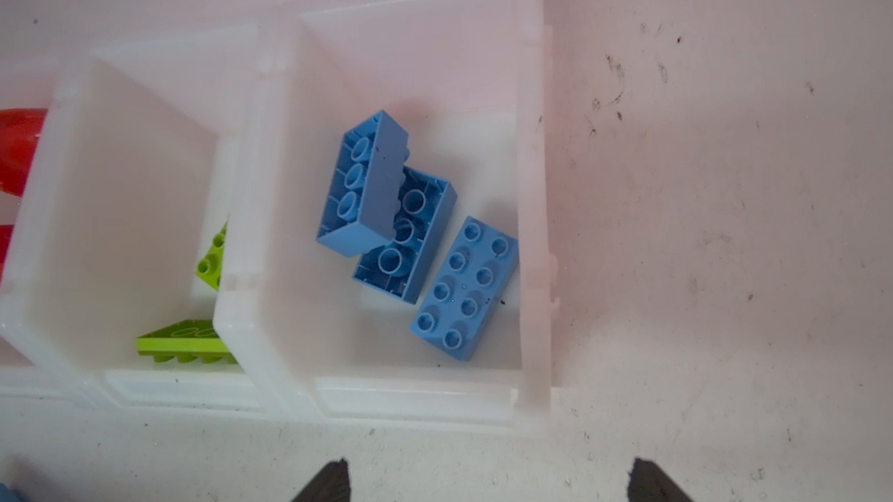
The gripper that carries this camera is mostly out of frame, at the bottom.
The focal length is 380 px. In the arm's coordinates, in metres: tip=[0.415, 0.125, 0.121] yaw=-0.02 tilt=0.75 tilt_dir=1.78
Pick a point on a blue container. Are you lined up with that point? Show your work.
Blue container: at (527, 221)
Going straight down, the gripper lands at: (516, 436)
Offset right in the picture ≈ 0.012 m
Offset up in the picture ≈ 0.073 m
Picture right, in the arm's axes = (cos(yaw), sin(yaw)) = (cos(-0.02), sin(-0.02)) = (1.000, -0.020)
Picture up, in the arm's axes = (-sin(yaw), cos(yaw)) = (0.020, 1.000)
Move = offset right × picture right + offset up × picture up = 0.012 × (1.000, -0.020) + 0.073 × (0.020, 1.000) = (0.013, 0.073) m
Goal = tip + move = (0.415, 0.125) + (0.013, 0.073) = (0.428, 0.198) m
Length of the move = √(0.013² + 0.073²) = 0.074 m
Lined up (within 0.02 m)? 0.074 ≥ 0.02, so no
